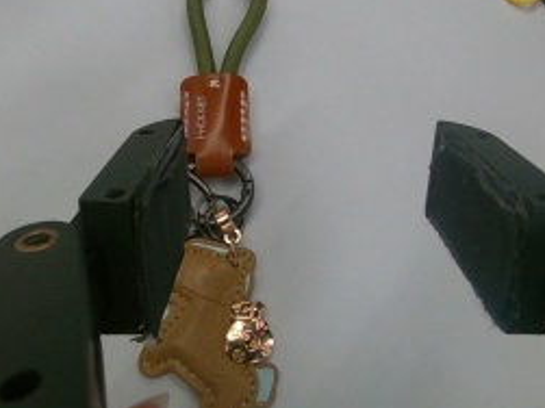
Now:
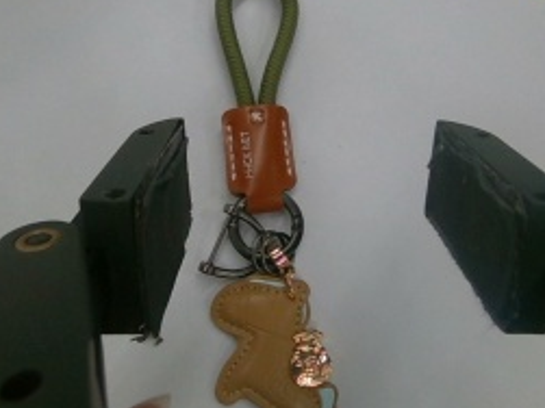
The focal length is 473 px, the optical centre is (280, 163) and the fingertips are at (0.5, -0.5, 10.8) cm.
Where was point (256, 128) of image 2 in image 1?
[213, 94]
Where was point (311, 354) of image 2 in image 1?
[250, 327]
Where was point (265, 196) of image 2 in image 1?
[217, 159]
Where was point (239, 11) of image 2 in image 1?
[211, 2]
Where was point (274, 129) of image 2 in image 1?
[232, 97]
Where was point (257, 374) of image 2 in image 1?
[187, 344]
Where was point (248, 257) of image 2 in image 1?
[194, 221]
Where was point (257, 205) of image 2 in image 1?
[207, 167]
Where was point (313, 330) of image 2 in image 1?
[257, 302]
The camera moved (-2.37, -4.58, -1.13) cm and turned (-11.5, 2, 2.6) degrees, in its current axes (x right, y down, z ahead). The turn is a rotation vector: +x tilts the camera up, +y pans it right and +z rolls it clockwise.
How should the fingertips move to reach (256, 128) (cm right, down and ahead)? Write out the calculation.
In image 1: (213, 94)
Lens distortion: small
With the camera's turn undone = (213, 94) rotated by (11.5, -2, -2.6) degrees = (187, -4)
Disparity in y = -4 − 128 = -132 px
Pixels from centre = -4 − 163 = -167 px
Depth = (focal length × move down − pixels from centre × move ahead) ÷ disparity = (473 × (-4.58) − (-167) × (-1.13)) ÷ (-132) = (-2166.34 − 188.71) ÷ (-132) = -2355.05 ÷ (-132) = 17.8 cm
Right of the camera = (x − centre x) × depth ÷ focal length = (256 − 280) × 17.8 ÷ 473 = -0.9 cm
Down from the camera = (y − centre y) × depth ÷ focal length = (128 − 163) × 17.8 ÷ 473 = -1.3 cm
Offset = (right, down, depth) − fingertips = (-0.9, -1.3, 17.8) − (0.5, -0.5, 10.8) = (-1.4, -0.8, 7.0) cm
Would the fingertips close on that exact spot? no
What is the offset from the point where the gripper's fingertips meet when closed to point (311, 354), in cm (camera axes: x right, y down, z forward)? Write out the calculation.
In image 1: (250, 327)
Lens distortion: small
With the camera's turn undone = (250, 327) rotated by (11.5, -2, -2.6) degrees = (240, 228)
Disparity in y = 228 − 354 = -126 px
Pixels from centre = 228 − 163 = 65 px
Depth = (focal length × move down − pixels from centre × move ahead) ÷ disparity = (473 × (-4.58) − 65 × (-1.13)) ÷ (-126) = (-2166.34 − (-73.45)) ÷ (-126) = -2092.89 ÷ (-126) = 16.6 cm
Right of the camera = (x − centre x) × depth ÷ focal length = (311 − 280) × 16.6 ÷ 473 = 1.1 cm
Down from the camera = (y − centre y) × depth ÷ focal length = (354 − 163) × 16.6 ÷ 473 = 6.7 cm
Offset = (right, down, depth) − fingertips = (1.1, 6.7, 16.6) − (0.5, -0.5, 10.8) = (0.6, 7.2, 5.8) cm
Would the fingertips close on that exact spot? no
